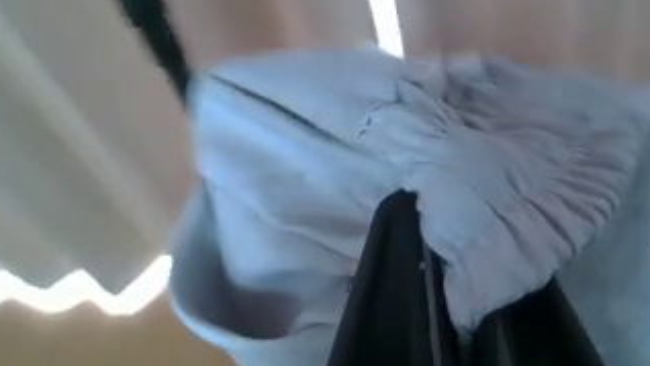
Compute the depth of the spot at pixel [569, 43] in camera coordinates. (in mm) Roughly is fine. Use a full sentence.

The camera's distance to the spot at pixel [569, 43] comes out to 715 mm.

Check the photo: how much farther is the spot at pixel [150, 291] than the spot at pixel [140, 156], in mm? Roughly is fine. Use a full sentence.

Subtracting the depth of the spot at pixel [140, 156] from that of the spot at pixel [150, 291] gives 368 mm.

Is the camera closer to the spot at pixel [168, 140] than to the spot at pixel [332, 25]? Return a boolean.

false

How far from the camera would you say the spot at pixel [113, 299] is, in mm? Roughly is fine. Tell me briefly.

The spot at pixel [113, 299] sits 1314 mm from the camera.

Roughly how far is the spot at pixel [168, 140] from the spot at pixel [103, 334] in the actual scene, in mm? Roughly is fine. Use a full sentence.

Measured point to point, the spot at pixel [168, 140] and the spot at pixel [103, 334] are 527 mm apart.

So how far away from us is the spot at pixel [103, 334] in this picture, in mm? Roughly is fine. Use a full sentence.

The estimated depth of the spot at pixel [103, 334] from the camera is 1279 mm.

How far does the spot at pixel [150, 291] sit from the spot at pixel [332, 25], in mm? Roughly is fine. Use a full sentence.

The Euclidean distance from the spot at pixel [332, 25] to the spot at pixel [150, 291] measures 771 mm.

